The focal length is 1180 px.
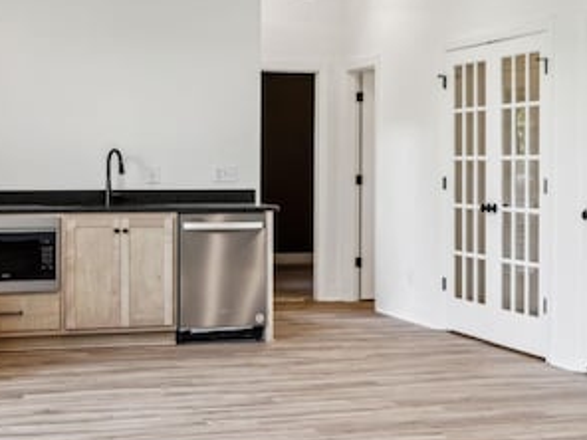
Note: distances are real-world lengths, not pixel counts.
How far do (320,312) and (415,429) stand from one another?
403cm

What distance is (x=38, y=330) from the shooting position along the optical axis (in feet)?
23.9

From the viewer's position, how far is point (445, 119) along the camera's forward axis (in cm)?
815

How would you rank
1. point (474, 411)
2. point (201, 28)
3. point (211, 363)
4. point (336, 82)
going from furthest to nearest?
point (336, 82), point (201, 28), point (211, 363), point (474, 411)

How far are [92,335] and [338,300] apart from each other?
2862 mm

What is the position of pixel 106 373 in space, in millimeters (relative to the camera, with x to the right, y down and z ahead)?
(-1025, 839, 6498)

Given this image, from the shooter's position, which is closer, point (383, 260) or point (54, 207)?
point (54, 207)

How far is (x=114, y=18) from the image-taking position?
25.8 ft

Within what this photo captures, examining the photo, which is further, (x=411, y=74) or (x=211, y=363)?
(x=411, y=74)

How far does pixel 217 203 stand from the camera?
8080mm

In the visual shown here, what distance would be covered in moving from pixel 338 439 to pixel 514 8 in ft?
11.1

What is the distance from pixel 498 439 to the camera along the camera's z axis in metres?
4.97

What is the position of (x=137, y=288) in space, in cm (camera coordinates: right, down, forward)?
(-98, 43, 743)

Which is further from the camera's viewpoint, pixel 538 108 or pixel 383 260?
pixel 383 260

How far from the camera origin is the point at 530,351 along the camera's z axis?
7144mm

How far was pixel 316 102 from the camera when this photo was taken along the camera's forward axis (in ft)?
31.9

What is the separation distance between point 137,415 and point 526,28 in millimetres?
3388

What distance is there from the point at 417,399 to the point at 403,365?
977 millimetres

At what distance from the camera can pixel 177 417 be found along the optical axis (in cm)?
539

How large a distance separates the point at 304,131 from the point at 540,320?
20.5 ft

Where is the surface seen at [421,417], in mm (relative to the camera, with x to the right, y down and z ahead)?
(582, 895, 5396)

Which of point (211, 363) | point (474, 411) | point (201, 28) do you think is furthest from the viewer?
point (201, 28)

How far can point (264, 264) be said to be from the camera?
7.62 meters
